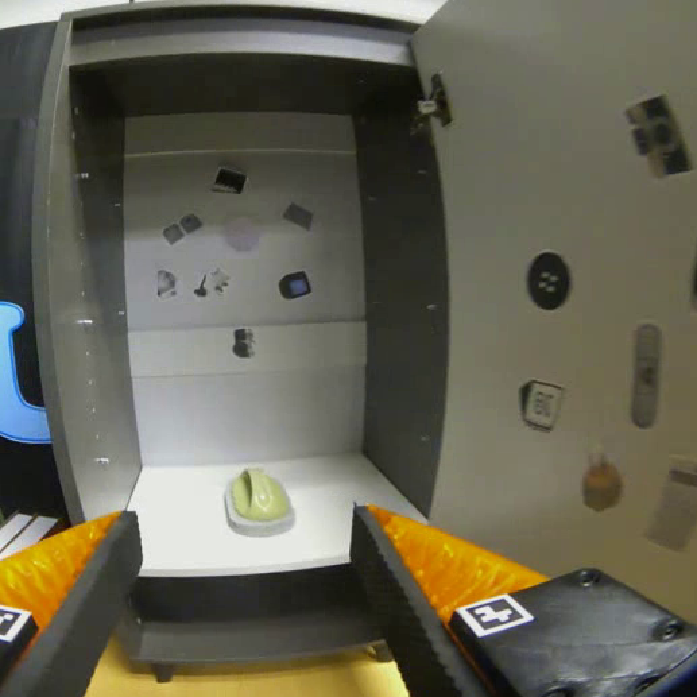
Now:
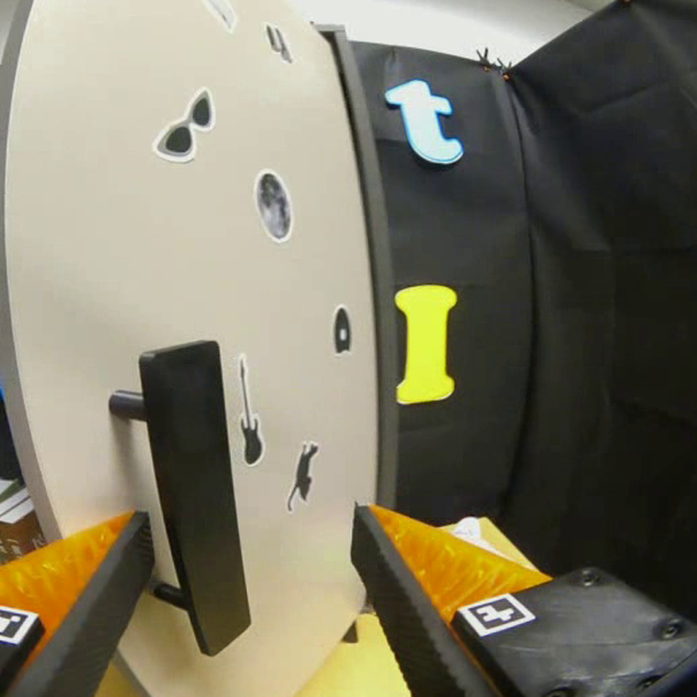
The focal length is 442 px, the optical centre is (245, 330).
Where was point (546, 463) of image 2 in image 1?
hidden
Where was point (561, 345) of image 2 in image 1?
hidden
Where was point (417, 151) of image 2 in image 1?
hidden
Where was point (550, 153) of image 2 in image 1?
hidden
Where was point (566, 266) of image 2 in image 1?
hidden
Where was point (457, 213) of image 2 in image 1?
hidden
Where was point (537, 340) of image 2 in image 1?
hidden
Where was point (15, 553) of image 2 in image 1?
hidden
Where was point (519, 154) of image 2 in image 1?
hidden
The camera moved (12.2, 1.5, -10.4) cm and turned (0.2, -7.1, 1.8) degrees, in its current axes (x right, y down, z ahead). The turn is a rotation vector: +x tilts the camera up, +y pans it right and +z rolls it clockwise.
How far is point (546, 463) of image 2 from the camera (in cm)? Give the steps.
Same point in image 1: hidden, so can't triangulate
Depth by eye ≈ 104.1 cm
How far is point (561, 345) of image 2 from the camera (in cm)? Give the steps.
Same point in image 1: hidden, so can't triangulate
Depth by eye ≈ 101.8 cm
